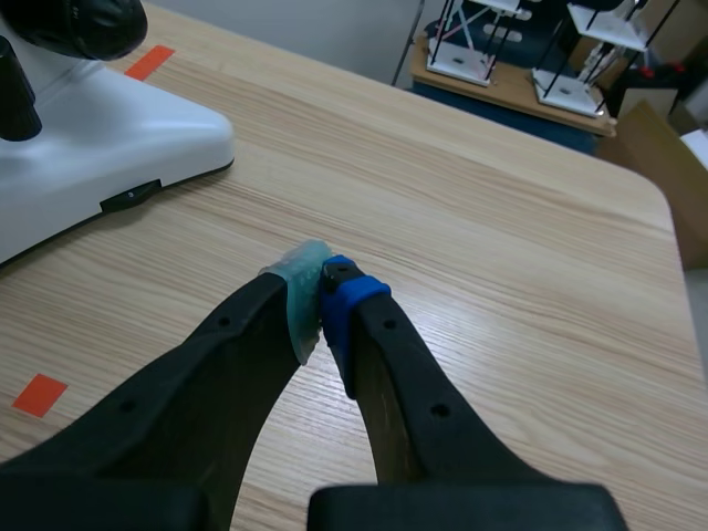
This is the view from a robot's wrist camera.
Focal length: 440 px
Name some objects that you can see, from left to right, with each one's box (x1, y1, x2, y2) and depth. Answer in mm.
- white machine: [0, 10, 235, 264]; 273 mm
- wooden board: [0, 6, 708, 531]; 363 mm
- red tape: [12, 374, 67, 417]; 241 mm
- red tape: [125, 45, 175, 81]; 427 mm
- wooden board: [410, 37, 615, 136]; 1062 mm
- white metal stand: [427, 0, 529, 86]; 1060 mm
- white metal stand: [532, 0, 680, 117]; 956 mm
- cardboard box: [596, 102, 708, 270]; 1353 mm

